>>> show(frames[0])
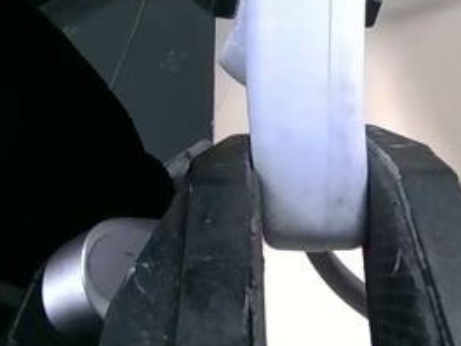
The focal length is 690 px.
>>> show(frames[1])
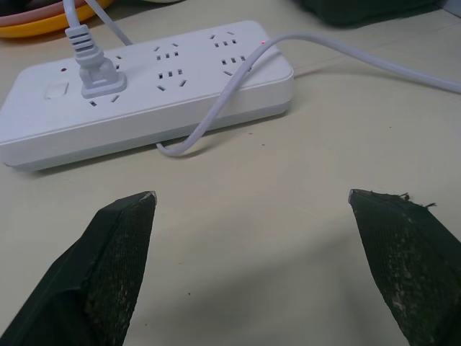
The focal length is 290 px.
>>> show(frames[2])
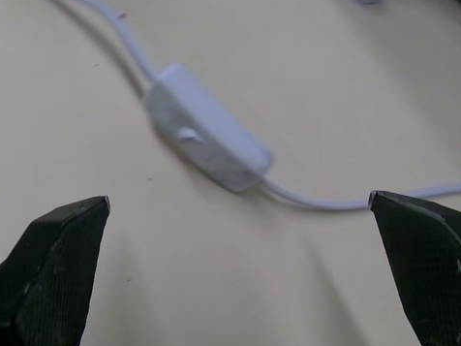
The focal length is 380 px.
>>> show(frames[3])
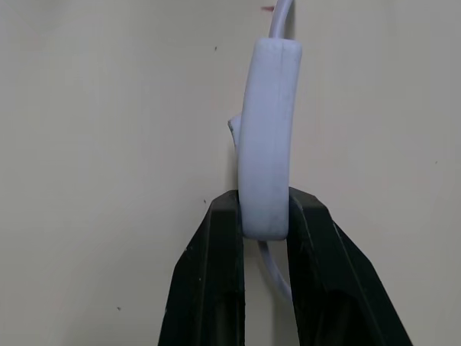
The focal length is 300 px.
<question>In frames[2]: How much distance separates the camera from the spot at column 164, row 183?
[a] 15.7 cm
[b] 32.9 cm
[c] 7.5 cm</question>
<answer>a</answer>
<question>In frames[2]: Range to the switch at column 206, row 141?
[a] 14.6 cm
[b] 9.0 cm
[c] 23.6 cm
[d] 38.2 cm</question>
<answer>a</answer>
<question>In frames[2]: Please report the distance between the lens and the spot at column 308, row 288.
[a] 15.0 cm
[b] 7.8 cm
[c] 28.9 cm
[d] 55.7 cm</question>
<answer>a</answer>
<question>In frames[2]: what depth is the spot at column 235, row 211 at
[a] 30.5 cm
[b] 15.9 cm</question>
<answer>b</answer>
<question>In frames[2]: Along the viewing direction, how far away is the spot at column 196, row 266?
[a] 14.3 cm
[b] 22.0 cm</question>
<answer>a</answer>
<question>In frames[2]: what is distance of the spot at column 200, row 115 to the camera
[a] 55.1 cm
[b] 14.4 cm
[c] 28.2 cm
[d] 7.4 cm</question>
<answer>b</answer>
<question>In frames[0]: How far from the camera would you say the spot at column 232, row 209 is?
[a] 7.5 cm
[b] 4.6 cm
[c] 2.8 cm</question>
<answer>a</answer>
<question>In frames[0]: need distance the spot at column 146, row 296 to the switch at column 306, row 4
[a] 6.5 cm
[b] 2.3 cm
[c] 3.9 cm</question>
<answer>c</answer>
